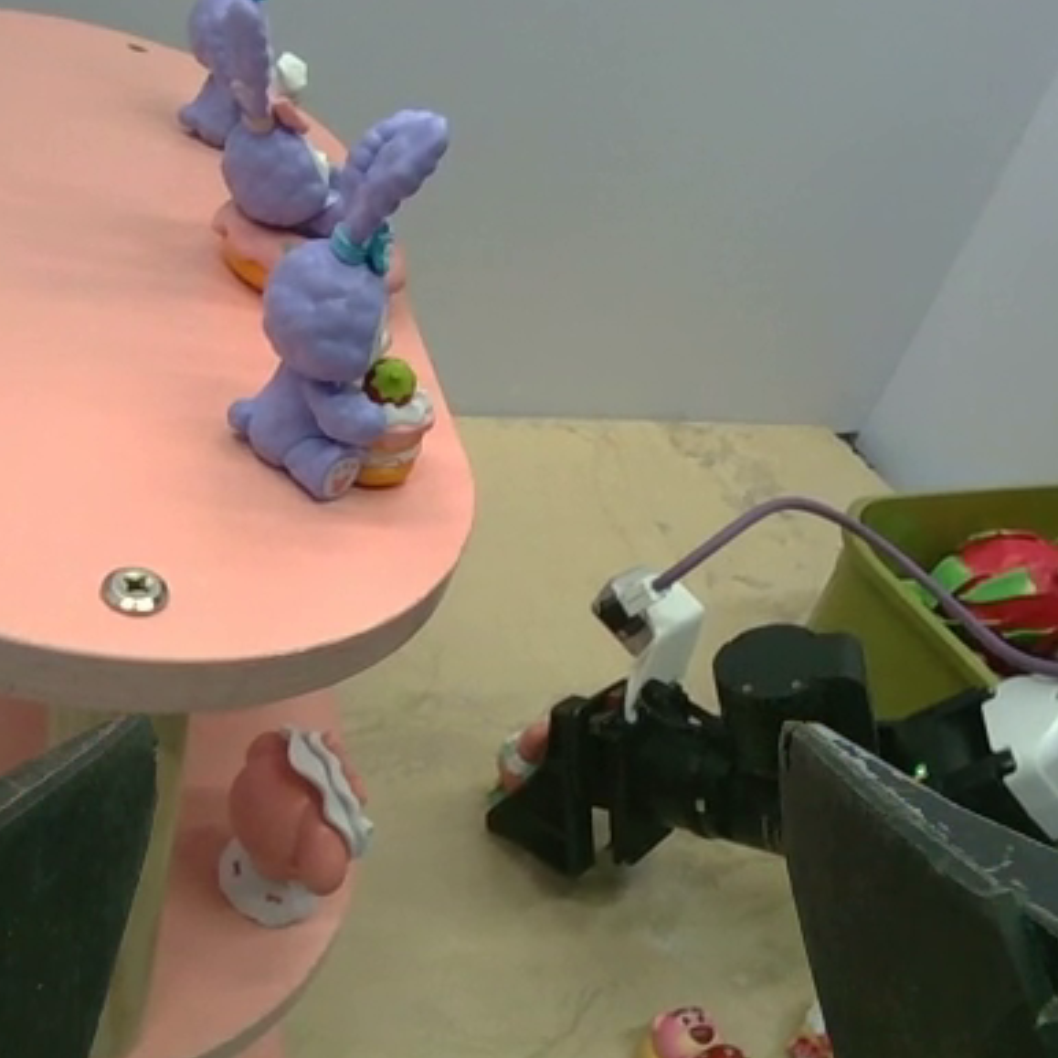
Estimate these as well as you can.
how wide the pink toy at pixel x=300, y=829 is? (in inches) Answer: 1.7 inches
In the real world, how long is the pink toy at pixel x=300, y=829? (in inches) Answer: 2.6 inches
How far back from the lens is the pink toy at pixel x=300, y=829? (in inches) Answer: 12.8 inches
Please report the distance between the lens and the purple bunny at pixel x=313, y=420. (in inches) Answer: 10.1 inches
